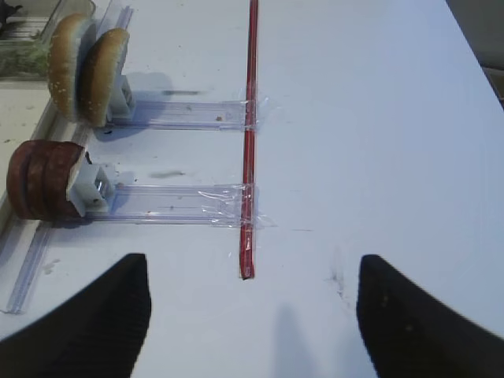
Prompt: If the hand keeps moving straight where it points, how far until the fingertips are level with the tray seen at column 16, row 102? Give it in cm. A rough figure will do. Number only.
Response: 31

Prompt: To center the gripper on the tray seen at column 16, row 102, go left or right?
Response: left

